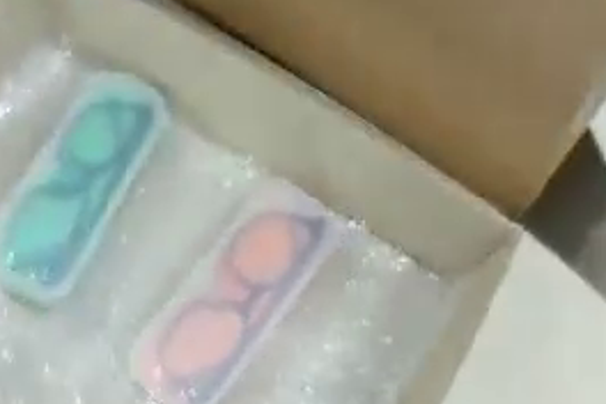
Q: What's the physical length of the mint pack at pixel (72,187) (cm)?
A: From one end to the other, the mint pack at pixel (72,187) is roughly 16.1 cm.
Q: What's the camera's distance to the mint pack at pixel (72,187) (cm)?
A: From the lens, the mint pack at pixel (72,187) is about 51.1 cm away.
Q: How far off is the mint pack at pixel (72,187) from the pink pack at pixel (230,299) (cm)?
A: The vector from the pink pack at pixel (230,299) to the mint pack at pixel (72,187) has a length of 12.5 cm.
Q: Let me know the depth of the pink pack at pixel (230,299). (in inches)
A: The depth of the pink pack at pixel (230,299) is 21.1 in.
